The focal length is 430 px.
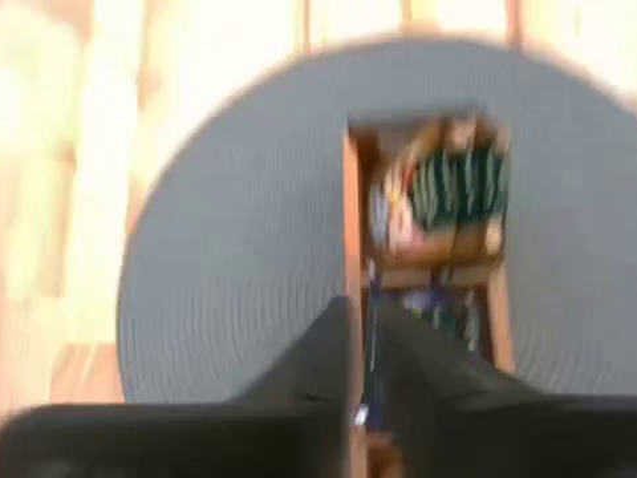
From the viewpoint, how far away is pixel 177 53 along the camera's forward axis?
1.096 ft

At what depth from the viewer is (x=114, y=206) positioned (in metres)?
0.31

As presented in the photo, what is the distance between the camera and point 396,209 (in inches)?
8.26

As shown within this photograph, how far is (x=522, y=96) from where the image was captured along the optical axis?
10.86 inches

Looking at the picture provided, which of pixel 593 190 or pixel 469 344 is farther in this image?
pixel 593 190

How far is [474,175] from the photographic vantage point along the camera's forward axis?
19.4 cm

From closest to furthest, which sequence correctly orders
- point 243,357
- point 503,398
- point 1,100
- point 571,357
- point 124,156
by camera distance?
point 503,398 < point 571,357 < point 243,357 < point 124,156 < point 1,100

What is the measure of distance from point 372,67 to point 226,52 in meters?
0.11

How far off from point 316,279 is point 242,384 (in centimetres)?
8.0

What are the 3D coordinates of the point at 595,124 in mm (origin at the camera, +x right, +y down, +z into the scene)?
(172, -71, 264)

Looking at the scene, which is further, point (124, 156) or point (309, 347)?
point (124, 156)

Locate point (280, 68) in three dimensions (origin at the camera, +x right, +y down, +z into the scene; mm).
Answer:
(-27, -124, 313)

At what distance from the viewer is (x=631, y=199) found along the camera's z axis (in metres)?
0.25

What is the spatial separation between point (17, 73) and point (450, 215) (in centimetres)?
37.1

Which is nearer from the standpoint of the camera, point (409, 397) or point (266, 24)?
point (409, 397)

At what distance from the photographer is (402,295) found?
21.7cm

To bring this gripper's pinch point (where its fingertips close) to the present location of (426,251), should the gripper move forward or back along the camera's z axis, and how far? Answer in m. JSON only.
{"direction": "forward", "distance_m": 0.093}

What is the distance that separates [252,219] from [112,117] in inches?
5.74

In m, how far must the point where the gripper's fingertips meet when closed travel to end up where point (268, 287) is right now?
0.17

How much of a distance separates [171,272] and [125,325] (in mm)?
47

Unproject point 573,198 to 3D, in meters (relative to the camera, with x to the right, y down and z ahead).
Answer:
(0.154, -0.024, 0.256)

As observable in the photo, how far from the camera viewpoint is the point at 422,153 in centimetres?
21.0

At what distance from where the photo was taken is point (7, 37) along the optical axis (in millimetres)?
369

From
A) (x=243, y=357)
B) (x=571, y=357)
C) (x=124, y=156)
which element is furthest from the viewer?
(x=124, y=156)

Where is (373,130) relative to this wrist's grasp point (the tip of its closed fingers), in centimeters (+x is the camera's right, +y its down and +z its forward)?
(1.7, -7.6, 11.6)

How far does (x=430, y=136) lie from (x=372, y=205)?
44 mm

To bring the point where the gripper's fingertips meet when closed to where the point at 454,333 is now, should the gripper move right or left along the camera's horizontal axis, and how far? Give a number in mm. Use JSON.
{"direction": "right", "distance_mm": 48}
